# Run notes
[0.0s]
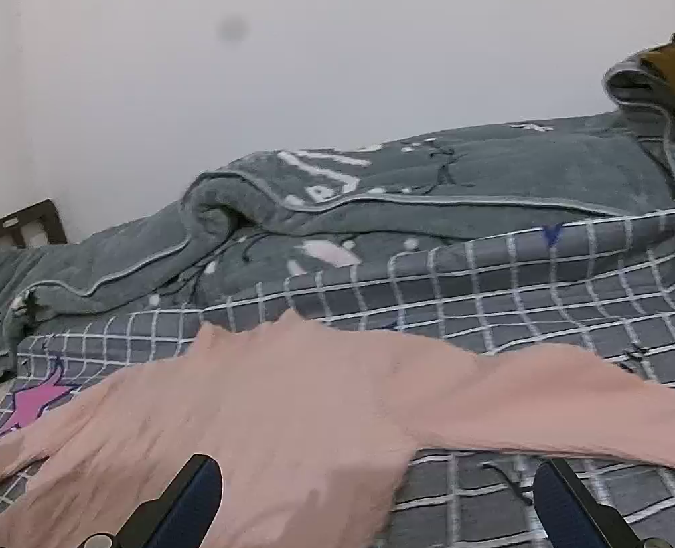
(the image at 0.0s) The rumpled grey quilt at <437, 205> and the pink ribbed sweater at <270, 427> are 12.0 inches apart.
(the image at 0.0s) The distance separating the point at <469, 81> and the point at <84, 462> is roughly 33.3 inches.
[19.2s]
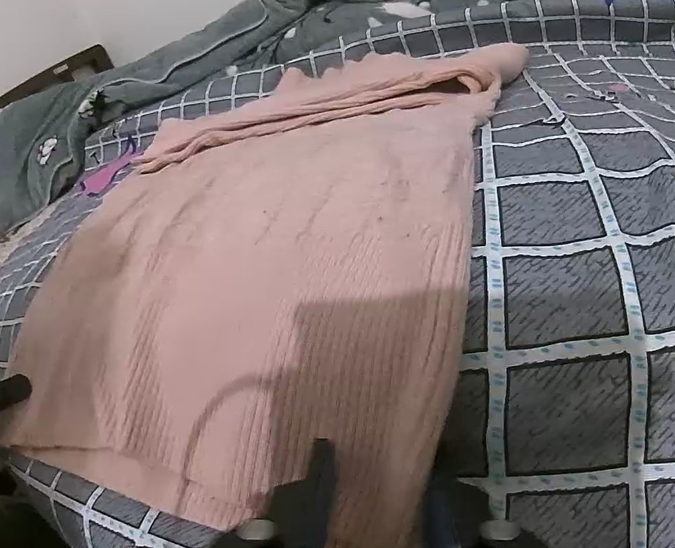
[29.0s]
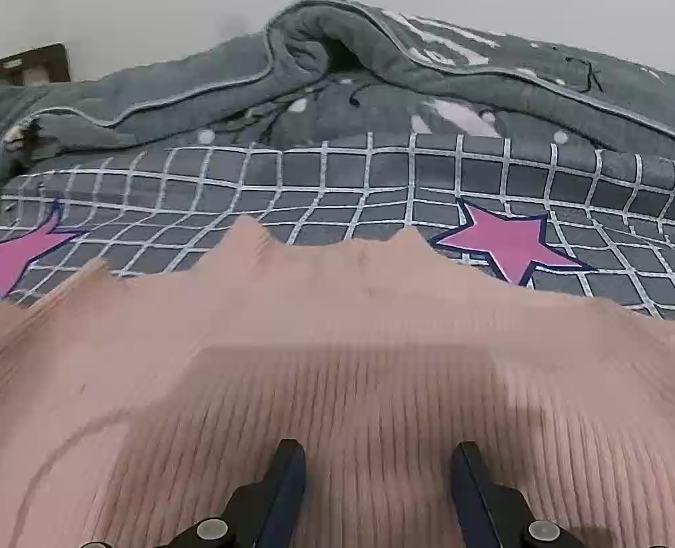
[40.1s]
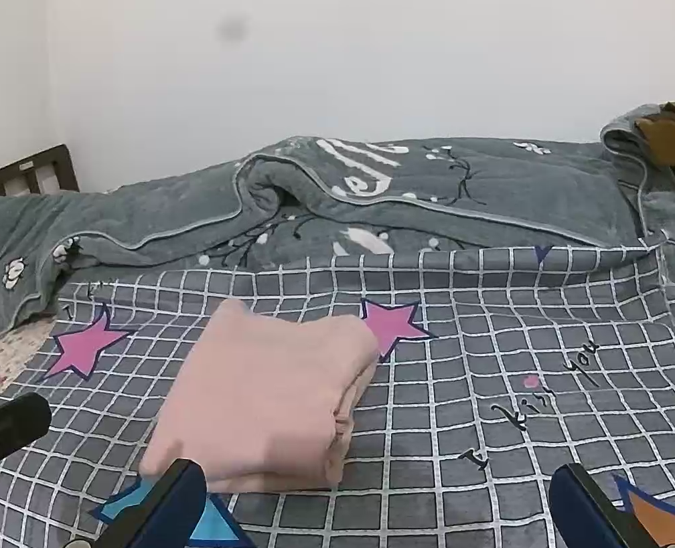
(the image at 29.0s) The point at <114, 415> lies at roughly 4.8 inches from the camera.
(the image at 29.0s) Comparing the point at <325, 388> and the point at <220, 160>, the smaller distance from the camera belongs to the point at <325, 388>.
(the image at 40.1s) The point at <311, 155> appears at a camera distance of 28.2 inches.
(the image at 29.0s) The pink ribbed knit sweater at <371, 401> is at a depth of 5.0 inches.
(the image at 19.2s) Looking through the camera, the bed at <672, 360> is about 3.3 inches away.
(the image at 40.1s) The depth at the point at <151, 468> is 11.7 inches.
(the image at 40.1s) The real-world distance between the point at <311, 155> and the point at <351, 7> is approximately 17.1 inches.
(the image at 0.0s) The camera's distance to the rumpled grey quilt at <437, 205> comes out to 18.3 inches.
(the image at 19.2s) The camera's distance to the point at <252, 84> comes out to 21.6 inches.
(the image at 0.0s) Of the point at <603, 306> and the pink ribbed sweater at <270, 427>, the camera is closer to the pink ribbed sweater at <270, 427>.
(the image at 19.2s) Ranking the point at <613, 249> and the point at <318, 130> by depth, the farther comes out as the point at <318, 130>.
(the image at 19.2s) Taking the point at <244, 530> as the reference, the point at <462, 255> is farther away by 2.2 inches.
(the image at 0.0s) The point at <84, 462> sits 11.8 inches from the camera.
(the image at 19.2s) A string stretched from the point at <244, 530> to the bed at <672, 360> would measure 4.5 inches.
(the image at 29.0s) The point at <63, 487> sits 3.7 inches from the camera.
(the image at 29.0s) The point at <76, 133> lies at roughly 17.0 inches from the camera.
